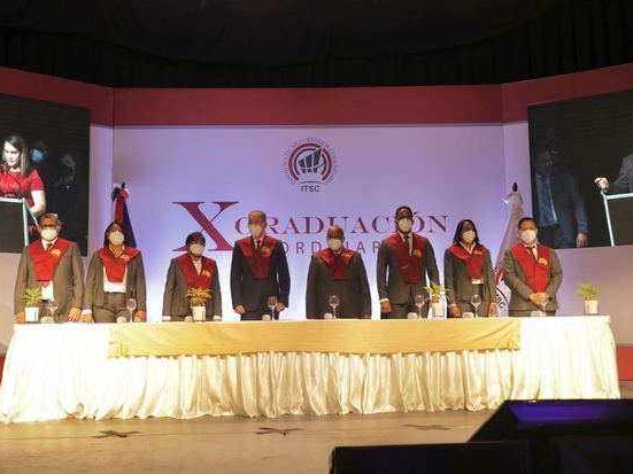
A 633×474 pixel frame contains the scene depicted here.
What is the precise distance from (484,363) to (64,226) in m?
5.13

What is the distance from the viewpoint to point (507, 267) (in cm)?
588

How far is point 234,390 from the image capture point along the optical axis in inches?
197

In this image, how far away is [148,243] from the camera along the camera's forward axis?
8624 mm

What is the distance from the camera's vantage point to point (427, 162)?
8.91 metres

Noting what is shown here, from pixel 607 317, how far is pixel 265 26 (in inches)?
213

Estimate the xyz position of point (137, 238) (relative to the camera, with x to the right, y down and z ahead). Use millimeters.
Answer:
(-2124, 14, 8614)

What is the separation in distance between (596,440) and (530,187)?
24.0ft

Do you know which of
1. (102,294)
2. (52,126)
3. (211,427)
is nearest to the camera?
(211,427)

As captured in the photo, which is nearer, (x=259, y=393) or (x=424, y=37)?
(x=259, y=393)

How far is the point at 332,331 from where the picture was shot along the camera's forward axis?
499 centimetres

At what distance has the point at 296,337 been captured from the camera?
4.97 m

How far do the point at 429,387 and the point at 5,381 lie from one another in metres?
2.84

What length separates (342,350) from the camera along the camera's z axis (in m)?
4.99

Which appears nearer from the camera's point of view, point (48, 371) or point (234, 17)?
point (48, 371)

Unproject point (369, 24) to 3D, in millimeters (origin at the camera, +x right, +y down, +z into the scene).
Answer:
(636, -2558, 8793)

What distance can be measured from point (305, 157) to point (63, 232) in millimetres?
2936

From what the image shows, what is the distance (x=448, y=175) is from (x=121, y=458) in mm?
6199

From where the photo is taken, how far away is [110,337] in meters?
4.82

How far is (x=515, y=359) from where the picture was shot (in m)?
5.11

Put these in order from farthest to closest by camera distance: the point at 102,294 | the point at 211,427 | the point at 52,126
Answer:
the point at 52,126
the point at 102,294
the point at 211,427

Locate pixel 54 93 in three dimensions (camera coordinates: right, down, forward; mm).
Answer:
(-2989, -1639, 8280)

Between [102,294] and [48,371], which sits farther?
[102,294]
